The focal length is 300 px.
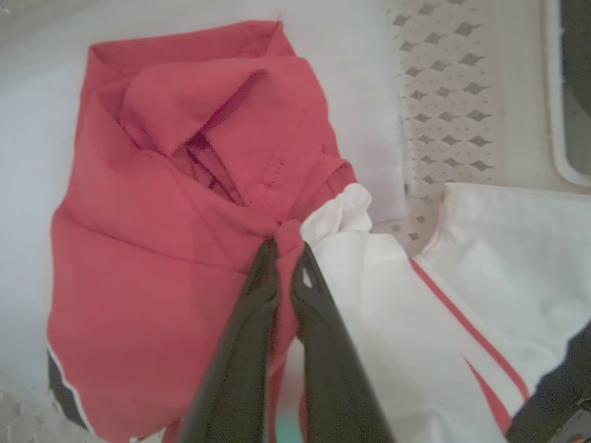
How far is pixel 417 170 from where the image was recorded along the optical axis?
19.1 cm

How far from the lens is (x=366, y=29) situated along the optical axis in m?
0.150

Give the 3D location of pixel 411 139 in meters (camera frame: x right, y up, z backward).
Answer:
(0.071, 0.050, -0.184)

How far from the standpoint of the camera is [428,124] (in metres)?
0.168

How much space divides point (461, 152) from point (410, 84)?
0.047 m

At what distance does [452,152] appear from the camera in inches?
6.50

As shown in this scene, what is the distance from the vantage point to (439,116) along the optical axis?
0.161 meters

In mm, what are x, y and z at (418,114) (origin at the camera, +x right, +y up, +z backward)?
(71, 62, -170)

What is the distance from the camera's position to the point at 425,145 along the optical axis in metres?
0.178

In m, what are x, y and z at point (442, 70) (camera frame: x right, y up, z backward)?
(0.073, 0.075, -0.145)

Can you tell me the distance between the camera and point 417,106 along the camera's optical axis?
0.552 ft

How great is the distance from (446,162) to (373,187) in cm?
4.7

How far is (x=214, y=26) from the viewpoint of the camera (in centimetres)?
13.3

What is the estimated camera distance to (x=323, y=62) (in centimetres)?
15.2
